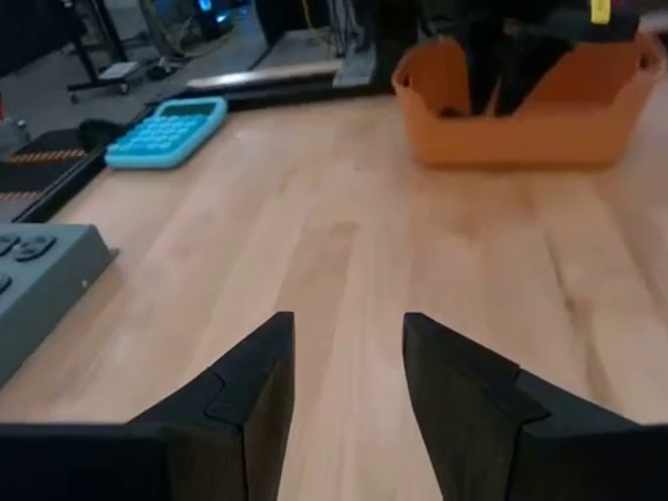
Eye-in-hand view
Operator: How much approach distance remains between the fingertips and the orange tray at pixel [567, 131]?
Robot: 27.9 cm.
